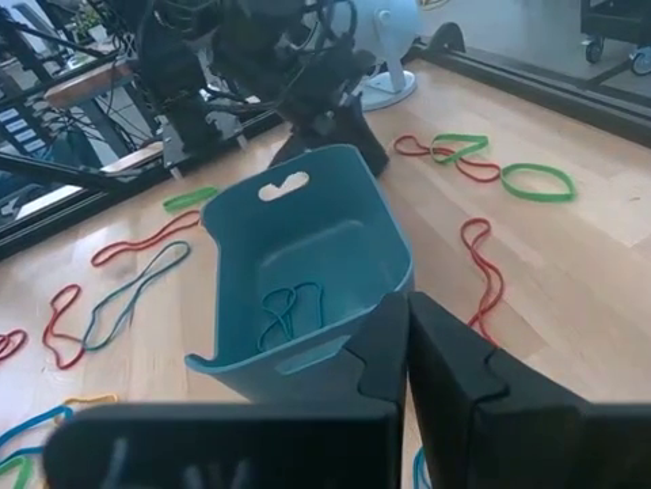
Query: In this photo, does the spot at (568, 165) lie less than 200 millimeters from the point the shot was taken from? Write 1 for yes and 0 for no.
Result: 0
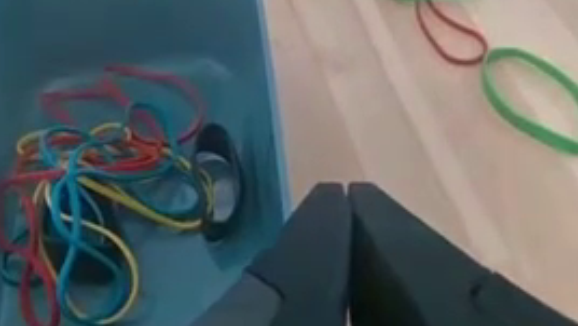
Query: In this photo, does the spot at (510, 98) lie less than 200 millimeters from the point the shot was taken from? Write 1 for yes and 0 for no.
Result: 0
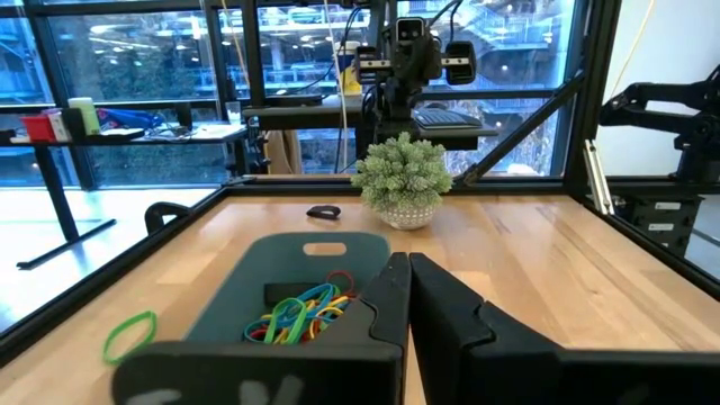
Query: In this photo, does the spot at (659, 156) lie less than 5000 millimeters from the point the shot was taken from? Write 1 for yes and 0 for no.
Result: 1
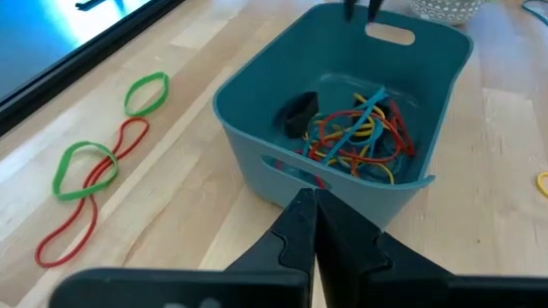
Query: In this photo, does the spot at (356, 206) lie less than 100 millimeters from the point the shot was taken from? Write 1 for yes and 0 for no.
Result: 0
